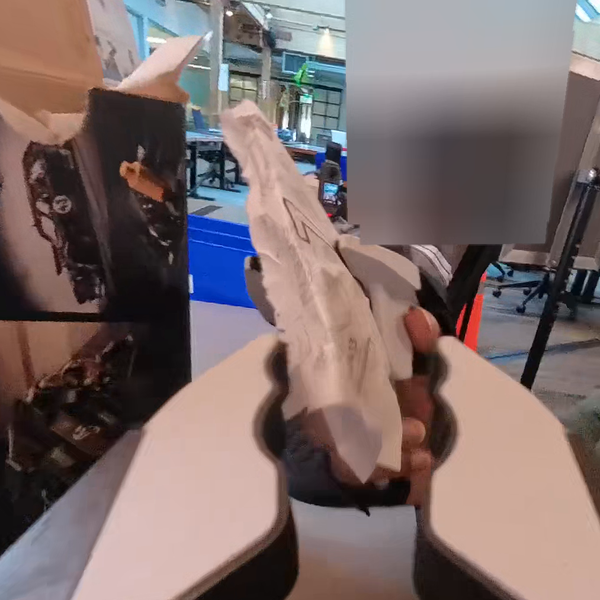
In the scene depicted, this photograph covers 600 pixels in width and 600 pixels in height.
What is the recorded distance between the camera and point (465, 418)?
0.089 metres

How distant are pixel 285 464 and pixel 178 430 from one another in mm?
303

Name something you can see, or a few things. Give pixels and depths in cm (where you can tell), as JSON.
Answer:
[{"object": "orange cone", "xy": [473, 319]}, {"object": "blue bin", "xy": [218, 263], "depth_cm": 77.8}]

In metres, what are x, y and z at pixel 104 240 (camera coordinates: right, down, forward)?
(-0.078, -0.021, 0.215)

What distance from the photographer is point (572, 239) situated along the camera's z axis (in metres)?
0.768

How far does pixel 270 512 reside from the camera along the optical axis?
71 millimetres

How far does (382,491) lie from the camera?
13.37 inches

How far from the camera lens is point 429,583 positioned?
66 millimetres

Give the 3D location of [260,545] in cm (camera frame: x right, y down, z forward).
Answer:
(-0.5, 3.6, 6.6)

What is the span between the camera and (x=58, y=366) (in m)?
0.212

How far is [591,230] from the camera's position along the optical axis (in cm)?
80.4

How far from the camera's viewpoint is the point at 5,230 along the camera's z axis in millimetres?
187
